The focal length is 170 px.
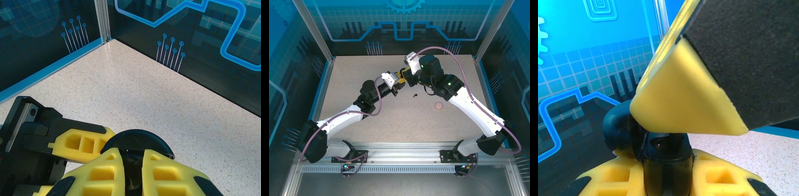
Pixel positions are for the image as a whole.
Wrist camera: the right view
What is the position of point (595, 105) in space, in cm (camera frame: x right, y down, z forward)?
(-24.5, 2.5, 56.1)

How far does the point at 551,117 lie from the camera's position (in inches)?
18.13

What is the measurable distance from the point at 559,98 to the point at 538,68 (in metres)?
0.096

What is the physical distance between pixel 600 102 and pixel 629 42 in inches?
10.13

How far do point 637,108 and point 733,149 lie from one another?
57.8 centimetres

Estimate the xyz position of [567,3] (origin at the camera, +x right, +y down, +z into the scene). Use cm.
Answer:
(-28.9, -27.1, 47.2)

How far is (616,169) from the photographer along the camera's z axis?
70 mm

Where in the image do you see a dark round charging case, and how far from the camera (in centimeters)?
(667, 160), 6.6 centimeters

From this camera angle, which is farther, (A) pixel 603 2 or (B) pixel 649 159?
(A) pixel 603 2

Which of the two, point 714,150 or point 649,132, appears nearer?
point 649,132

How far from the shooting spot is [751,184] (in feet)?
0.194

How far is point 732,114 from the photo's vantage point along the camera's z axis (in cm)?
4.8

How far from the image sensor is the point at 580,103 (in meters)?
0.523

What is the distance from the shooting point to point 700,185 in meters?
0.063

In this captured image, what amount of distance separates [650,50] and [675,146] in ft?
2.340

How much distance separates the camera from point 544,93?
0.444 meters

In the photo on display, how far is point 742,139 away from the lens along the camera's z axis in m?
0.605

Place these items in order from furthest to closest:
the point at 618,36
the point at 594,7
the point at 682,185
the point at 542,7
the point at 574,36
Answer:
1. the point at 618,36
2. the point at 594,7
3. the point at 574,36
4. the point at 542,7
5. the point at 682,185
